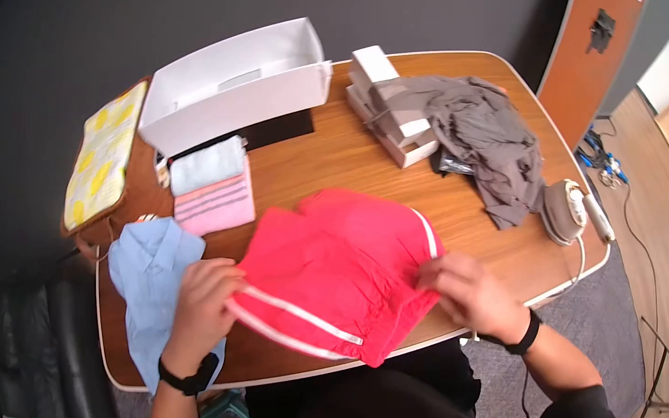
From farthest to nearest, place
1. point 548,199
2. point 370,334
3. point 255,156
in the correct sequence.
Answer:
point 255,156 > point 548,199 > point 370,334

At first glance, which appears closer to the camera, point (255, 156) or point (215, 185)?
point (215, 185)

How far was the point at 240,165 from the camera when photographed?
56.3 centimetres

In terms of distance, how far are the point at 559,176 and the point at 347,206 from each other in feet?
1.881

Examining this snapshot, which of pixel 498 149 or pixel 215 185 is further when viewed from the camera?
pixel 215 185

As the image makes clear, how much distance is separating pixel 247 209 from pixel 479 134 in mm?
483

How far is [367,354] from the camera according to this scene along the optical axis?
32.0 centimetres

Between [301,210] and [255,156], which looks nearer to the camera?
[301,210]

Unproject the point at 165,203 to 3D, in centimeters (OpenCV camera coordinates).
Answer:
(-36.9, -2.1, 53.7)

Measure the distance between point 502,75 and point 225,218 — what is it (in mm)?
837

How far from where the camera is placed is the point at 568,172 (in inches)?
21.85

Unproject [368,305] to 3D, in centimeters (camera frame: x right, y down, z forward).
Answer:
(4.4, 12.6, 35.5)

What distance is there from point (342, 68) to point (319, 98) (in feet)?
0.767

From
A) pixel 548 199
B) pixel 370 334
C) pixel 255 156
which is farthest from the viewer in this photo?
pixel 255 156

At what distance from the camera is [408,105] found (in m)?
0.513

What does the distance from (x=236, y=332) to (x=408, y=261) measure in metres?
0.343

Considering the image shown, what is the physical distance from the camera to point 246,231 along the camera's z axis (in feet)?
1.743

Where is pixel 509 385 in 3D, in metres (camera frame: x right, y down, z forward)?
(0.753, 0.759, 0.879)

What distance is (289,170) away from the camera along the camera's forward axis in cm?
58.5

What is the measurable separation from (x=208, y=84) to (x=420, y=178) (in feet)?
1.819

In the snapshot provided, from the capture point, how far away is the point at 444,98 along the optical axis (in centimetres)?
51.8

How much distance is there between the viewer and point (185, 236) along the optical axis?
494 mm

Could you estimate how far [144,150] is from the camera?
0.480m
